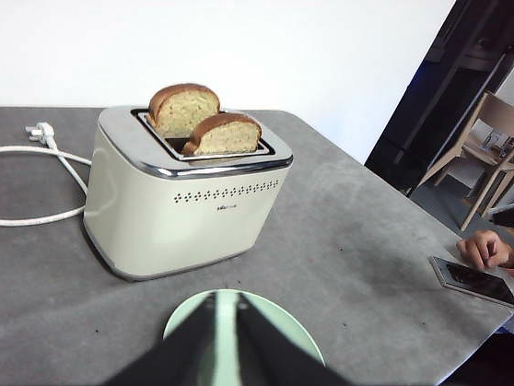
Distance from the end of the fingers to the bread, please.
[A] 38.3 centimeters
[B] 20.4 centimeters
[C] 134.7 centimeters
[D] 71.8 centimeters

A

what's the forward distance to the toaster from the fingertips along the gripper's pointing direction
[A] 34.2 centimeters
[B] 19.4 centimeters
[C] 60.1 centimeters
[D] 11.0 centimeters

A

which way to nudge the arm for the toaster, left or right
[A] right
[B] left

B

